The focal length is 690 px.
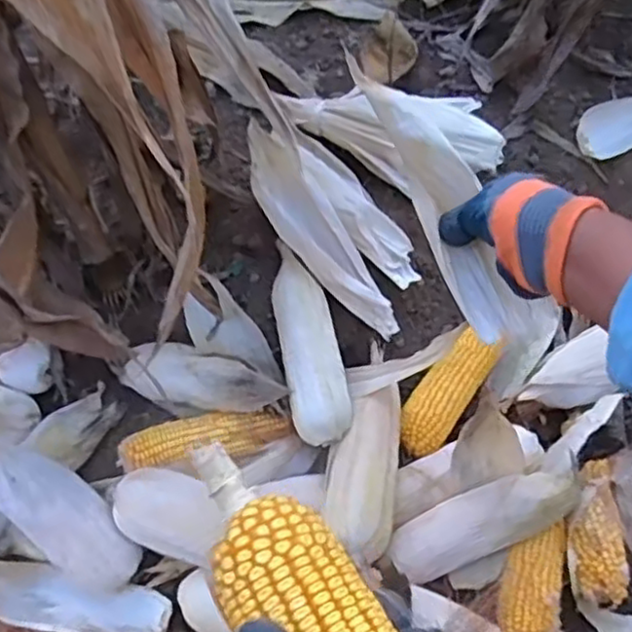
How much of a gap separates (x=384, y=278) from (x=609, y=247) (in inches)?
15.62

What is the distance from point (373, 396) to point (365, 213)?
0.200 meters

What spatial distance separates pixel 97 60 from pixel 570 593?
23.65 inches

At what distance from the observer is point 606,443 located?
25.99 inches

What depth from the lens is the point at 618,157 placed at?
83.1 centimetres

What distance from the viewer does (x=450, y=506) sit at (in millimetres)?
654

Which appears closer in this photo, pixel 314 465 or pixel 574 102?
pixel 314 465

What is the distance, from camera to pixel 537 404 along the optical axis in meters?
0.709

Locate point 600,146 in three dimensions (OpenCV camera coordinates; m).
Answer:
(0.344, -0.205, 0.818)

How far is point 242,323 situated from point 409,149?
1.013ft

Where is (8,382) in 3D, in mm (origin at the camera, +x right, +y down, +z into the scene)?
(-317, 68, 719)

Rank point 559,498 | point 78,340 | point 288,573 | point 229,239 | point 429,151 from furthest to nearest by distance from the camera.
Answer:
point 229,239 > point 559,498 > point 78,340 > point 429,151 > point 288,573

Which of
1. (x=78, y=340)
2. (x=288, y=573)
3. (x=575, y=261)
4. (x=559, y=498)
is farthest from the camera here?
(x=559, y=498)

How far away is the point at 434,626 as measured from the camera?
604mm

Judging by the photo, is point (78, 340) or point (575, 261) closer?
point (575, 261)

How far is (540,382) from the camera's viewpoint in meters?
0.700

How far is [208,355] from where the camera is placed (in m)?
0.709

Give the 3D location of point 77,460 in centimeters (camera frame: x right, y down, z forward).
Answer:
(-23.8, 14.4, 69.7)

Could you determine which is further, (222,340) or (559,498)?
(222,340)

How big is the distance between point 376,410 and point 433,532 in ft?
0.415

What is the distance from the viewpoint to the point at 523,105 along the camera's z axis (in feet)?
2.795

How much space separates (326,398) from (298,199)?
8.98 inches

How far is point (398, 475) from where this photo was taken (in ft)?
2.282
